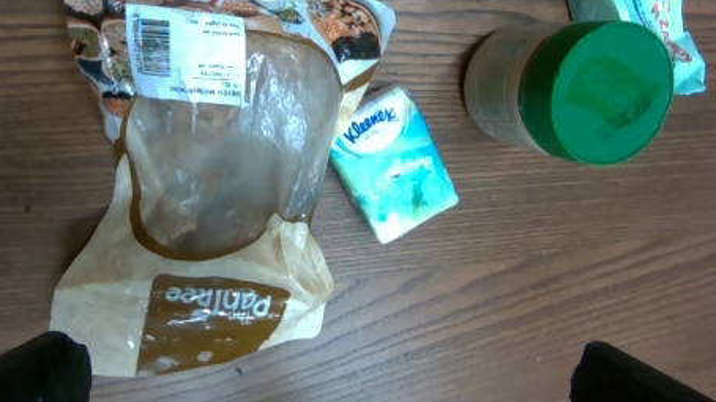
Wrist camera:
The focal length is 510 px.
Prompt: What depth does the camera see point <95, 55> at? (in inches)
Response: about 8.2 inches

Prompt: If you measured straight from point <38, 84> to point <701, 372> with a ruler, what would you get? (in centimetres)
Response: about 51.9 centimetres

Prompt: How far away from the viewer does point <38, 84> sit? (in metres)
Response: about 0.242 metres

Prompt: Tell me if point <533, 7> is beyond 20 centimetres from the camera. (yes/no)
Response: yes

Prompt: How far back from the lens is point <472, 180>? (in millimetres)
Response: about 326 millimetres

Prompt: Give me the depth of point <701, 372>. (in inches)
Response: about 17.2 inches

